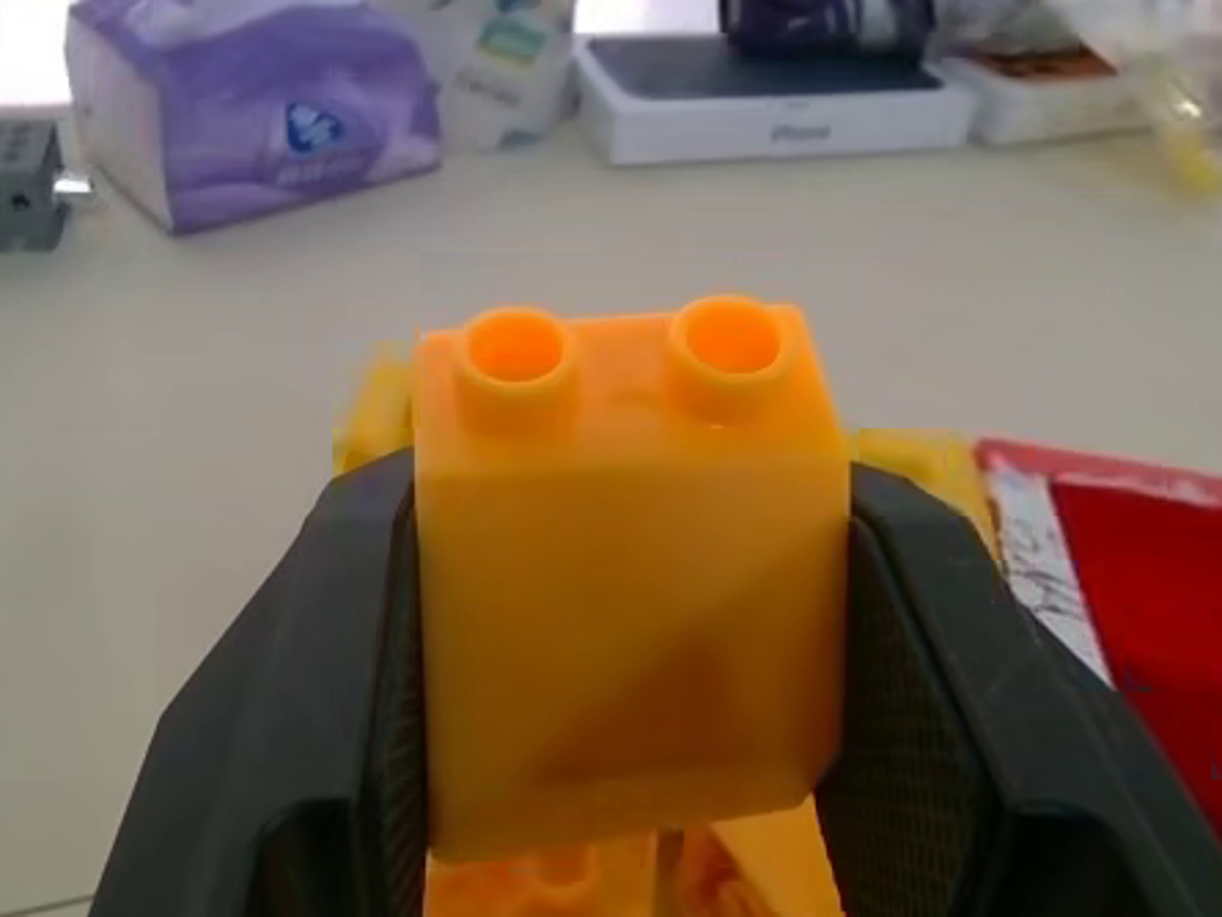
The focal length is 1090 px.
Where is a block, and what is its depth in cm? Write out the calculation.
Pixel: (621, 547)
Edge pixels: (626, 317), (650, 827)
Apparent size = √((650 − 626)² + (827 − 317)²) = 511 px
Real size ≈ 3.9 cm
Distance = focal length × real size / apparent size = 1090 × 3.9 / 511 = 8.3 cm
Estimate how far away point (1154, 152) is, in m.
0.500
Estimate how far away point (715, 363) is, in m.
0.084
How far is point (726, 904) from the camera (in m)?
0.183
